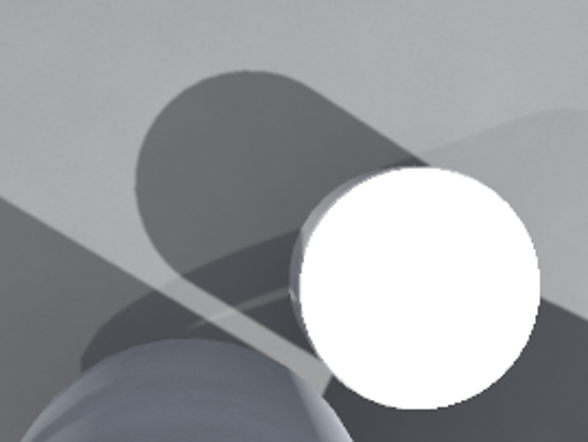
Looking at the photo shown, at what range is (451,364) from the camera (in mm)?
245

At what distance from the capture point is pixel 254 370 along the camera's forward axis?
0.769 ft

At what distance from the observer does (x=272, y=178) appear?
26.5 cm

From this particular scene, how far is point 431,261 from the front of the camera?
24.4cm

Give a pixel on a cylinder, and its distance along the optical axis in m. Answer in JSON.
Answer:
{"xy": [414, 285], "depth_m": 0.244}

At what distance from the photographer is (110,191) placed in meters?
0.26

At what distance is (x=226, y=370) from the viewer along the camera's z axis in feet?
0.73
